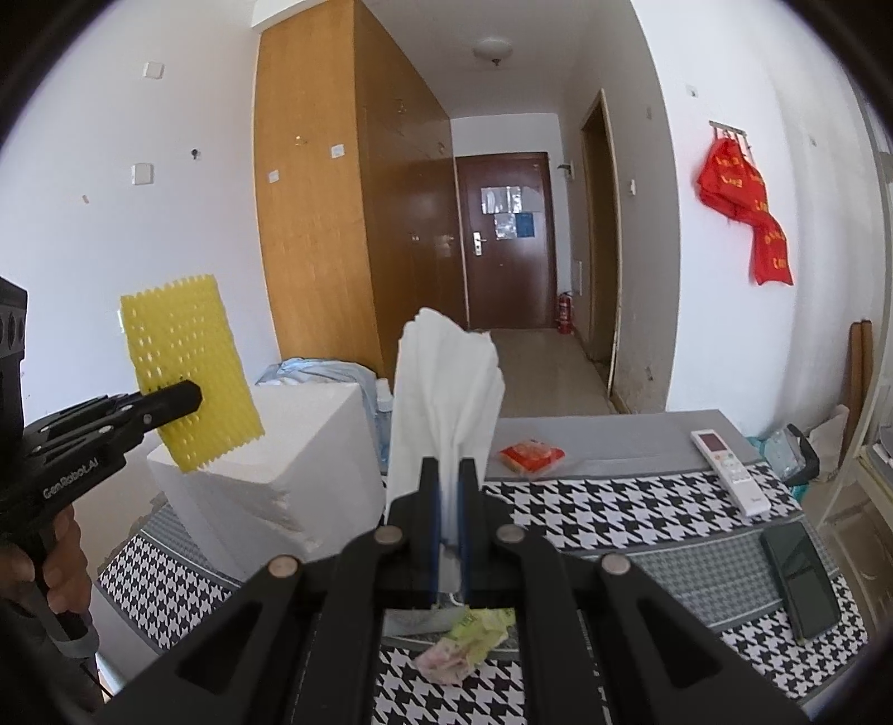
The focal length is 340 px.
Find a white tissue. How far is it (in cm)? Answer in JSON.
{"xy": [447, 391], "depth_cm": 13.7}
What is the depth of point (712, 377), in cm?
114.4
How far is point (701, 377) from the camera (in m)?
1.161
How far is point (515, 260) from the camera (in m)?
3.581
